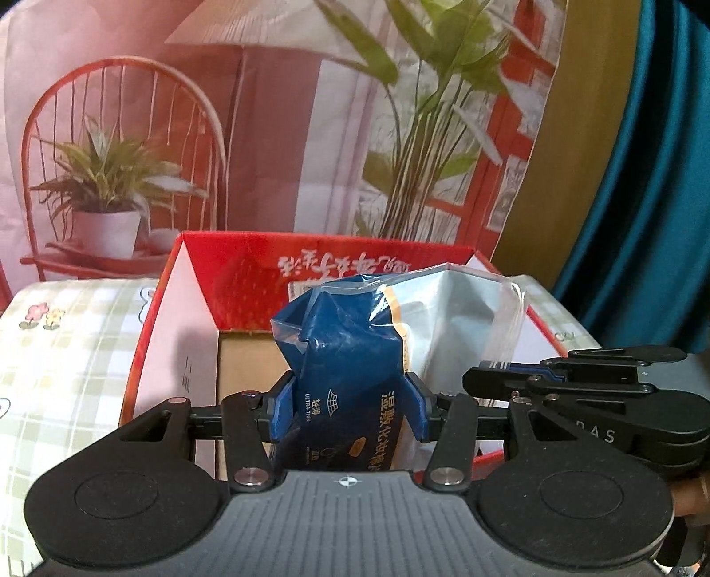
Depth estimate for the spot at pixel (157,322), please.
[A] 19 centimeters
[B] 9 centimeters
Answer: A
I want to know how far the spot at pixel (567,106) is from the spot at pixel (321,231).
[A] 51 centimeters
[B] 507 centimeters
[C] 236 centimeters
[D] 110 centimeters
Answer: A
how far away is the spot at pixel (598,134) from the camera in this shot
[A] 22 centimeters
[B] 15 centimeters
[C] 33 centimeters
[D] 48 centimeters
Answer: D
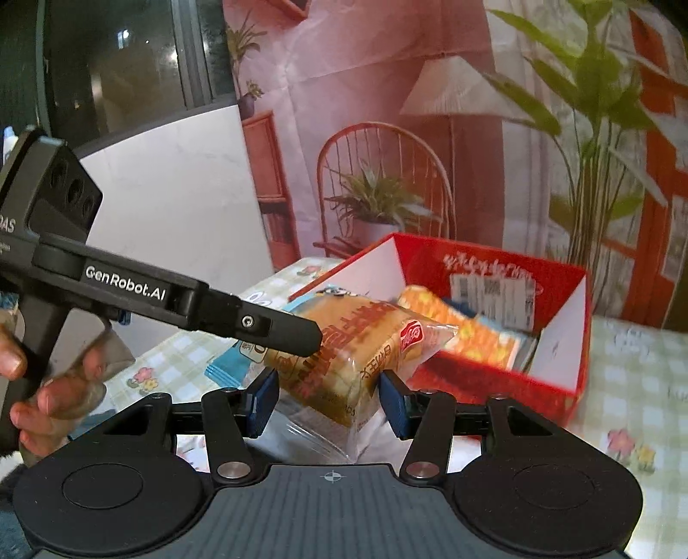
Depth estimate for the spot at pixel (259,492), please.
[A] 5 centimeters
[B] 3 centimeters
Answer: A
I want to know how far the spot at pixel (554,449) is from the spot at pixel (577,337).
[A] 18 centimeters
[B] 26 centimeters
[C] 38 centimeters
Answer: B
how far away is the spot at pixel (169,254) from the camera in this shot
[A] 66 centimeters
[B] 118 centimeters
Answer: B
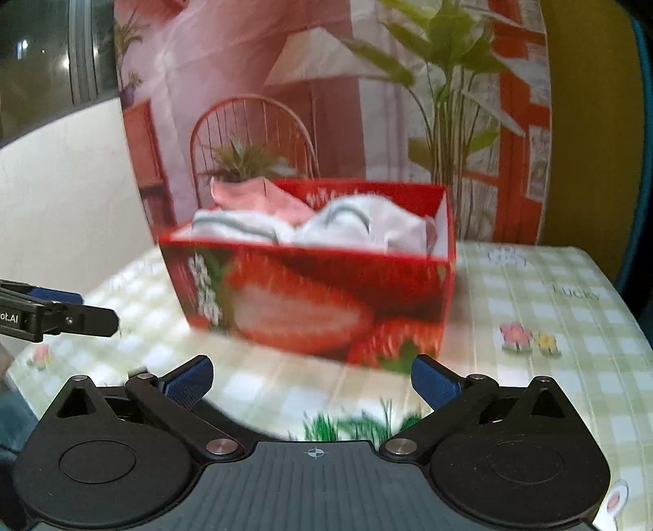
Depth estimate for the spot at pixel (495,172), please.
[A] 50 centimeters
[B] 74 centimeters
[C] 110 centimeters
[D] 163 centimeters
Answer: A
I want to know how far the spot at pixel (90,462) is from the spot at pixel (495,137).
[A] 66 centimeters
[B] 144 centimeters
[C] 676 centimeters
[D] 312 centimeters
Answer: A
how far away is the spot at pixel (556,238) from the camera in this shot
[A] 11 centimeters
[B] 49 centimeters
[C] 23 centimeters
[D] 5 centimeters
Answer: B
